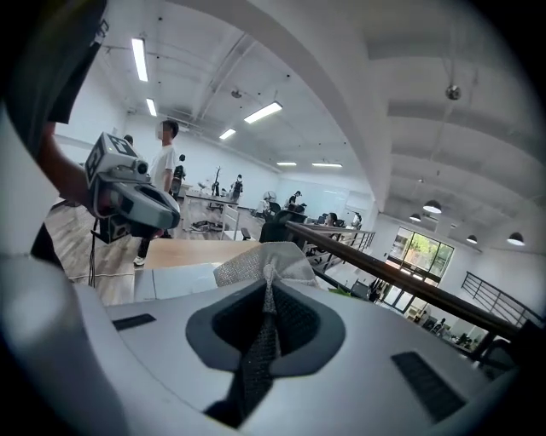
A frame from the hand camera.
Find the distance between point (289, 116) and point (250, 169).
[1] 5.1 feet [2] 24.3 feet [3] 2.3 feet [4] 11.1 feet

[4]

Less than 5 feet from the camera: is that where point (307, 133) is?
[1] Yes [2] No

[2]

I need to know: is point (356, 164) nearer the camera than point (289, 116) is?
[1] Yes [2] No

[2]

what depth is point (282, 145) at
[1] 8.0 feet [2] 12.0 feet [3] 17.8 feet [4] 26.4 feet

[3]

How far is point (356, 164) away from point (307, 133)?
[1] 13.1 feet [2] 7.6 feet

[2]

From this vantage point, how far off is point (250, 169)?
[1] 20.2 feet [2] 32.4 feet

[1]

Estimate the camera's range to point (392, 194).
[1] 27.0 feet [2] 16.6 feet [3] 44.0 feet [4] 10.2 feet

[2]

